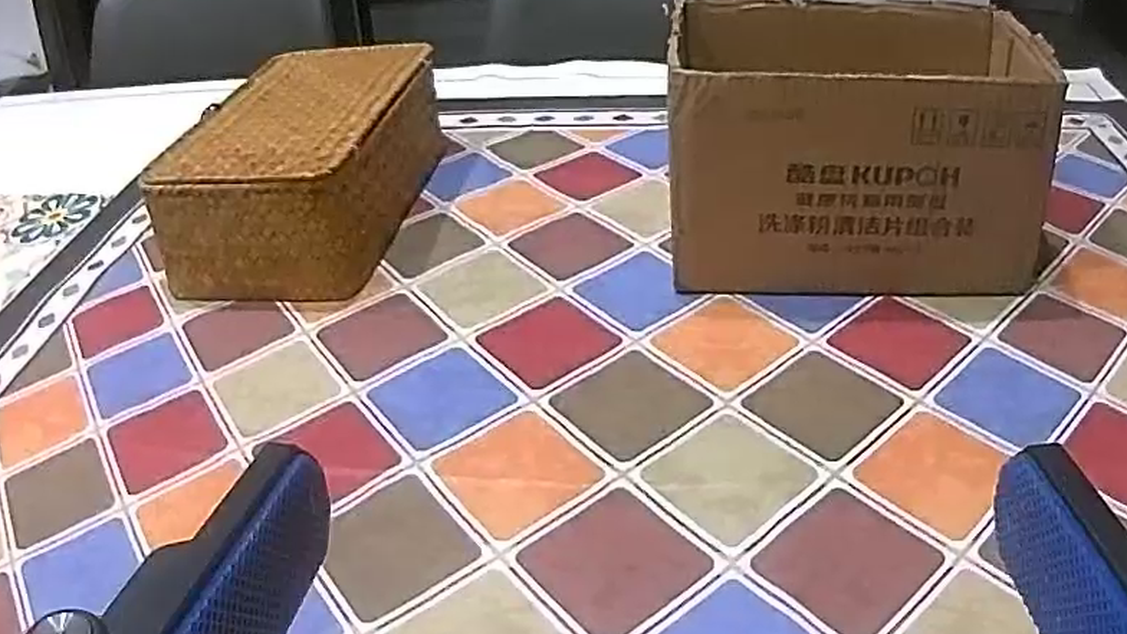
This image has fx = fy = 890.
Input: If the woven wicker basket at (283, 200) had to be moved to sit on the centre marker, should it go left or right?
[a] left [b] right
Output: b
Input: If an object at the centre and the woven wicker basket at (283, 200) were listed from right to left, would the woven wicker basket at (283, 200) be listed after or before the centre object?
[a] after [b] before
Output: a
